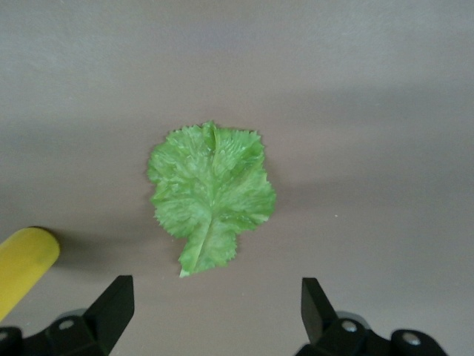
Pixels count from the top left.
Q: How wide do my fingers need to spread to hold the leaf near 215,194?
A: 4.1 inches
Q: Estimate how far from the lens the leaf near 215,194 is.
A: 10.8 inches
